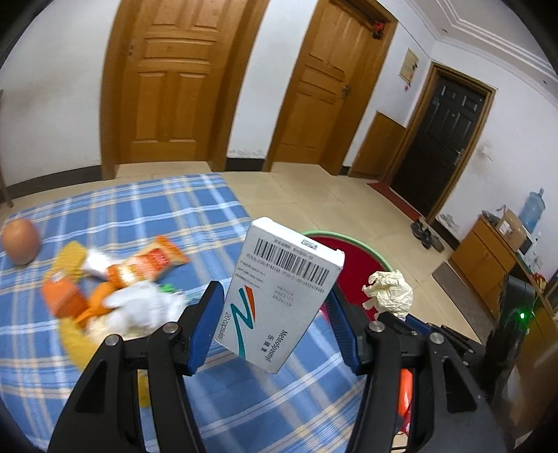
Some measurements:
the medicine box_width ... 4.8 cm
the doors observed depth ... 112.7 cm
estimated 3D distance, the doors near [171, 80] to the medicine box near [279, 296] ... 169.6 cm
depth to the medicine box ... 10.5 cm
